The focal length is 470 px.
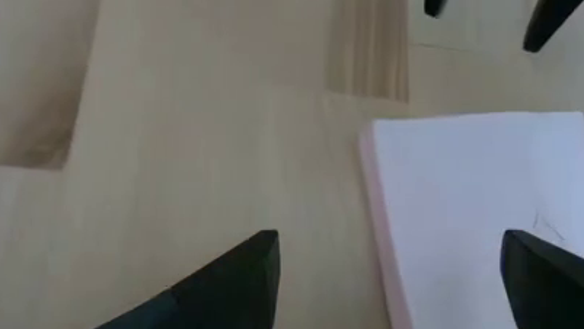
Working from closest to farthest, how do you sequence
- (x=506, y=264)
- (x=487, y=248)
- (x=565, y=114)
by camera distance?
(x=506, y=264) → (x=487, y=248) → (x=565, y=114)

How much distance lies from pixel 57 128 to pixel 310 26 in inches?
3.11

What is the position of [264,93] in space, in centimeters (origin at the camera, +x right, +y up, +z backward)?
(-0.8, 2.1, -14.3)

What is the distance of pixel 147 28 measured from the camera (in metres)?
0.144

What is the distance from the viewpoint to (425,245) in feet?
0.405

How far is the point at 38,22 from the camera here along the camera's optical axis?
14.0 cm

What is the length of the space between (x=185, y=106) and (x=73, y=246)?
47mm

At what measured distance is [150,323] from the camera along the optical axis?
66mm

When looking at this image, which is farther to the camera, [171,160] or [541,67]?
[541,67]

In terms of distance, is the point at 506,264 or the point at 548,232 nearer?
the point at 506,264

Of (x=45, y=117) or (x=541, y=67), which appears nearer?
(x=45, y=117)

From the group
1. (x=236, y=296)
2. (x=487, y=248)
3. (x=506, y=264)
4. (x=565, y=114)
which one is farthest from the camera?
(x=565, y=114)

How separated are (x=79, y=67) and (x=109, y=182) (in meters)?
0.035

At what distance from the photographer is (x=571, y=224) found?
5.33 inches

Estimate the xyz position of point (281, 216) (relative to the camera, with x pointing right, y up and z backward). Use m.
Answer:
(-0.002, -0.014, -0.133)

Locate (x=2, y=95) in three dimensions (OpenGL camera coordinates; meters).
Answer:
(-0.076, 0.018, -0.133)

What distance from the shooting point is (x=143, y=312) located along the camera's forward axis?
6.9 centimetres

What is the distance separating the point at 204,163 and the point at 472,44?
10.0 cm

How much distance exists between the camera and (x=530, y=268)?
0.284ft

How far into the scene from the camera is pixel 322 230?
0.438ft

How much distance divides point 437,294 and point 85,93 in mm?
110

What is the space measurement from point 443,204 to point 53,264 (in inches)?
4.00

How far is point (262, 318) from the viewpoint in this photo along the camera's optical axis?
9.1 centimetres
